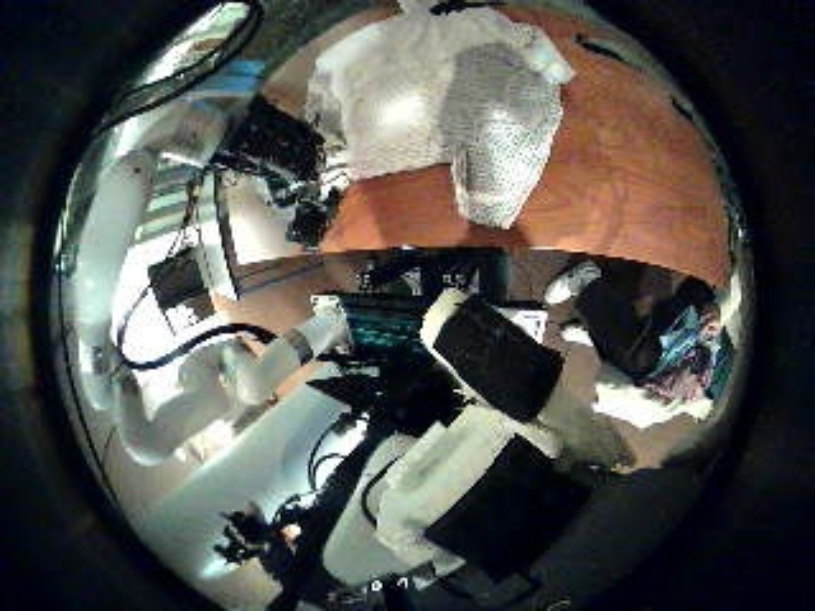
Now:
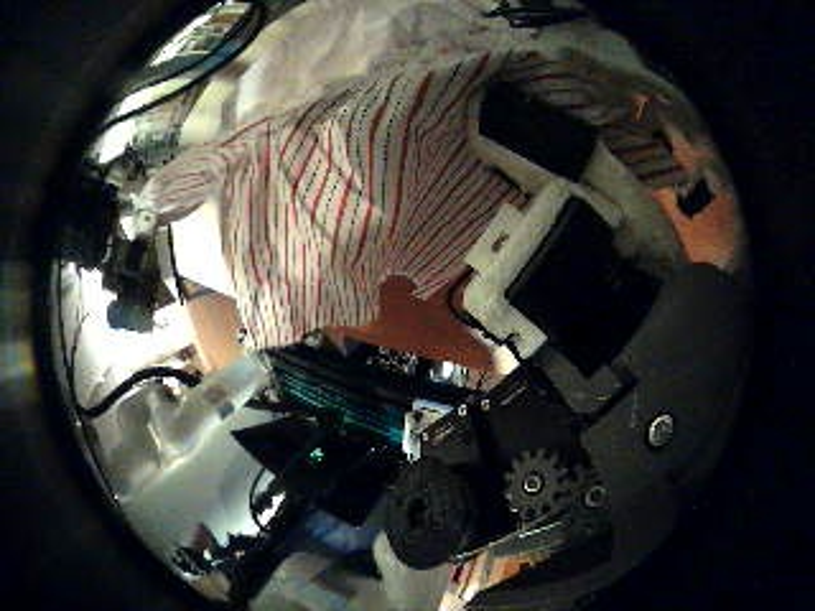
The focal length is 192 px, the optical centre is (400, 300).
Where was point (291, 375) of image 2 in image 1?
[363, 321]
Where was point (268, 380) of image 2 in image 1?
[342, 331]
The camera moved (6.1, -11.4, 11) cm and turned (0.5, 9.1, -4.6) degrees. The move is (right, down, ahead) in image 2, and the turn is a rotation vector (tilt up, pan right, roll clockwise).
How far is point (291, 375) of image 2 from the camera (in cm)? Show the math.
In image 1: (363, 321)
Lens distortion: too large to triangulate
Estimated depth ≈ 35.9 cm
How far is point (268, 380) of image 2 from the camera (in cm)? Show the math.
In image 1: (342, 331)
Lens distortion: too large to triangulate
Estimated depth ≈ 38.5 cm
